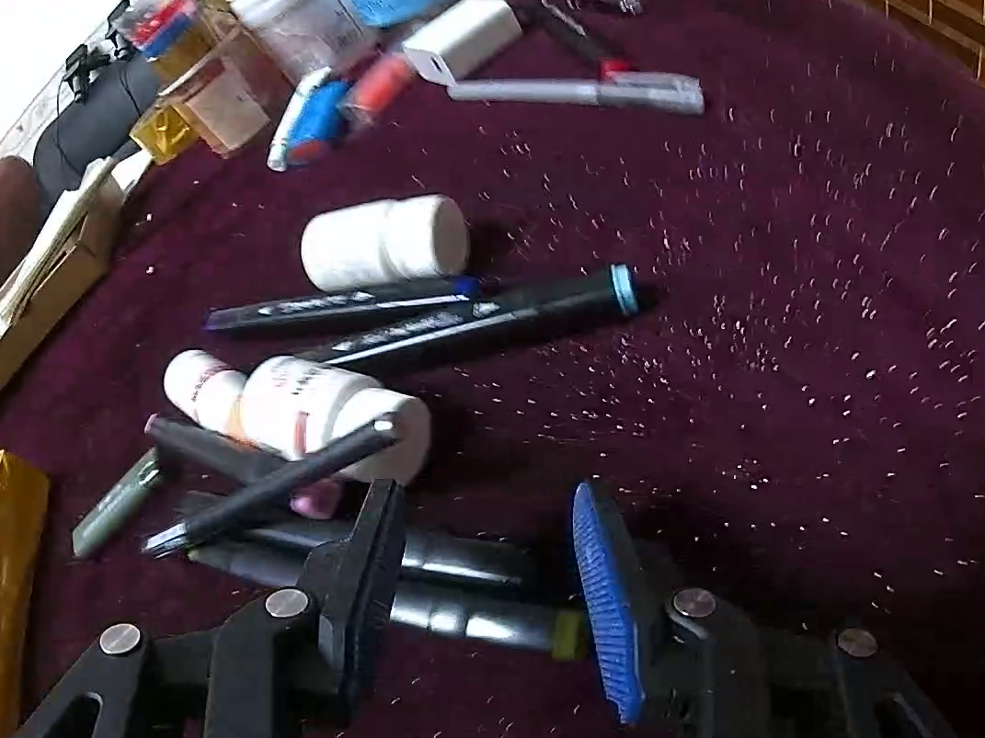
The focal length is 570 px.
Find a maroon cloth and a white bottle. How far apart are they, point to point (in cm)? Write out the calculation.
Maroon cloth: at (915, 390), depth ~ 11.7 cm
White bottle: at (419, 236), depth ~ 19.2 cm
Gap in the image plane ~ 14.5 cm
Depth gap = 19.2 - 11.7 = 7.5 cm
Total distance = sqrt(gap in the image plane**2 + depth gap**2) = sqrt(14.5**2 + 7.5**2) = 16.3 cm
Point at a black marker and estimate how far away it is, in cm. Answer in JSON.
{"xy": [383, 302], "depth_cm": 20.0}
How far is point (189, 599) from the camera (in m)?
0.185
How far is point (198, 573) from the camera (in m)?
0.191
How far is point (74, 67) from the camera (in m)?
1.195
